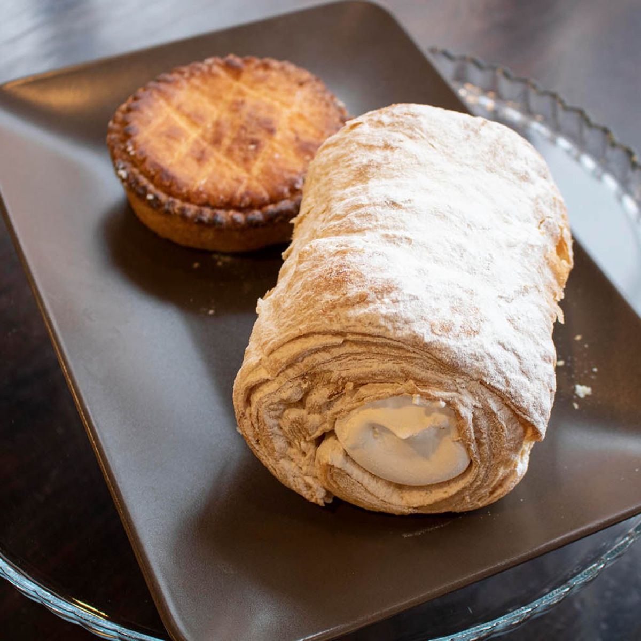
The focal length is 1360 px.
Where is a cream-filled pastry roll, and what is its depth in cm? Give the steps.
Pixel: (410, 316)
Endpoints: (359, 505), (464, 114)
Size in the image = √((464 - 359)² + (505 - 114)²) = 405 px
True size ≈ 10.7 cm
Distance from the camera = focal length × true size / size in the image = 1360 × 10.7 / 405 = 35.9 cm
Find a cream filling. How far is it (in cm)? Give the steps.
Pixel: (404, 440)
Endpoints: (335, 425), (468, 454)
Size in the image = √((468 - 335)² + (454 - 425)²) = 136 px
True size ≈ 3.6 cm
Distance from the camera = focal length × true size / size in the image = 1360 × 3.6 / 136 = 36.0 cm
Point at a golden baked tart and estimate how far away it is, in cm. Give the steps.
Pixel: (222, 149)
Endpoints: (126, 189), (337, 101)
Size in the image = √((337 - 126)² + (189 - 101)²) = 229 px
True size ≈ 7.8 cm
Distance from the camera = focal length × true size / size in the image = 1360 × 7.8 / 229 = 46.3 cm
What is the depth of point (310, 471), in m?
0.374
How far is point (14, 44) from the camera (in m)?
0.573
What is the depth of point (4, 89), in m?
0.479
